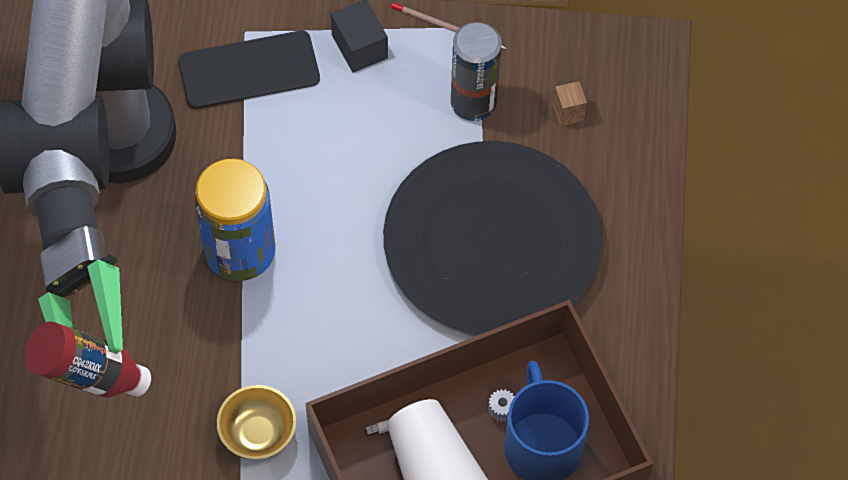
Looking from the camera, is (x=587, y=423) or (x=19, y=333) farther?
(x=19, y=333)

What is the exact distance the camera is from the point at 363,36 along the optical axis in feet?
7.859

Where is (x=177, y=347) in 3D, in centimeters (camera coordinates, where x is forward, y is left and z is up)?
(227.1, 26.6, -11.6)

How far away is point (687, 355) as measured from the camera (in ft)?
10.701

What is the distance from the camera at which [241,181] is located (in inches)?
86.44

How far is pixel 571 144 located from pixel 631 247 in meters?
0.145

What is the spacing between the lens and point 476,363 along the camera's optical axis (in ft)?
7.385

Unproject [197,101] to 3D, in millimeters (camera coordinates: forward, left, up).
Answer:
(2399, 258, 158)

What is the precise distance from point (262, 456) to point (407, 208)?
1.101ft

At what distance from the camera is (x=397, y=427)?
2.161 metres

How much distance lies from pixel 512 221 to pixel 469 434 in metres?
0.258

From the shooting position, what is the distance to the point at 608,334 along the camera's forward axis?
2.284 m

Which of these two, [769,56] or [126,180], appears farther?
[769,56]

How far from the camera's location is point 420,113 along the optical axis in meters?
2.405

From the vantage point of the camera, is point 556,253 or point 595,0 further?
point 595,0

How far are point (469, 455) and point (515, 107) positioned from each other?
0.460m

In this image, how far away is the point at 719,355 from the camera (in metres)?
3.262
